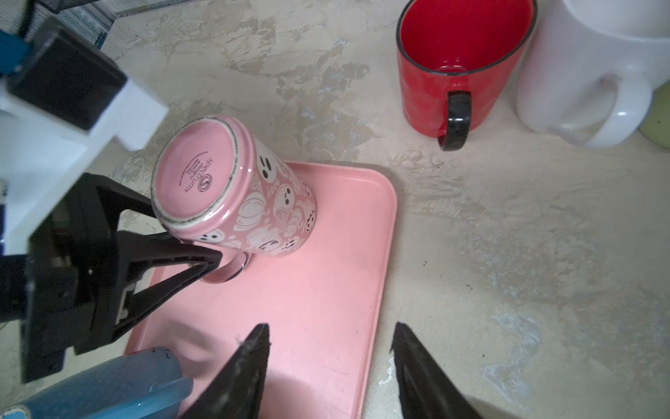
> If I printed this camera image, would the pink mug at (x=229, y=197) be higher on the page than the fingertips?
Yes.
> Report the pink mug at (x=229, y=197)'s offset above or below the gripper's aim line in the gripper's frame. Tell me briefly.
Looks like 0.027 metres up.
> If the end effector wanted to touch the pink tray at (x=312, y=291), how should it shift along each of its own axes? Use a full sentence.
It's 0.016 metres to the left, 0.086 metres down and 0.109 metres forward.
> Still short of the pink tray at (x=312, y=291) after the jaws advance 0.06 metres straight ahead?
Yes.
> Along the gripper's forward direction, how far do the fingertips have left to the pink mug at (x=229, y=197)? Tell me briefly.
Approx. 0.072 metres.
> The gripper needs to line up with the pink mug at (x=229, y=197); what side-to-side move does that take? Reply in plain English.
0.061 metres to the left to line up with the pink mug at (x=229, y=197).
